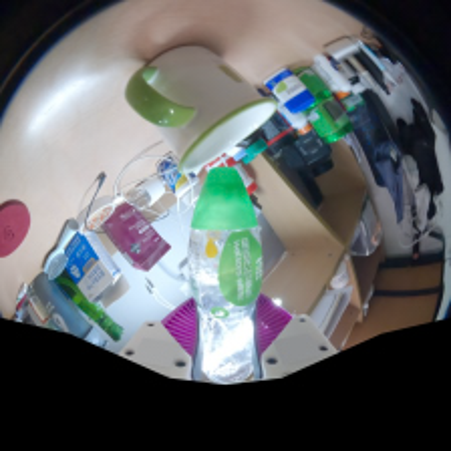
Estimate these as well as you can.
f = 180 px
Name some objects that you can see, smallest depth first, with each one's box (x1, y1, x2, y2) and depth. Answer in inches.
blue white container: [264, 68, 316, 115], 8.9 in
green plastic bottle: [306, 97, 352, 143], 10.2 in
blue white package: [64, 234, 121, 302], 10.7 in
blue white package: [157, 157, 181, 193], 12.6 in
maroon box: [103, 203, 171, 272], 14.6 in
white cable: [153, 288, 175, 310], 22.0 in

